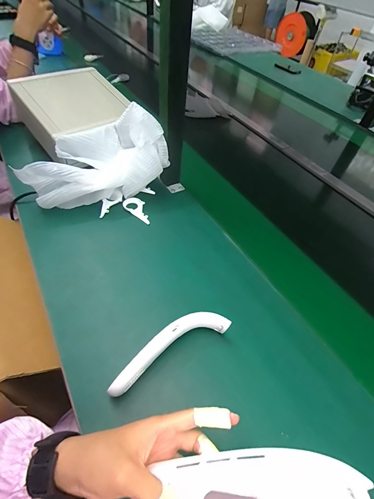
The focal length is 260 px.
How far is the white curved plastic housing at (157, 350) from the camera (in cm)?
40.6
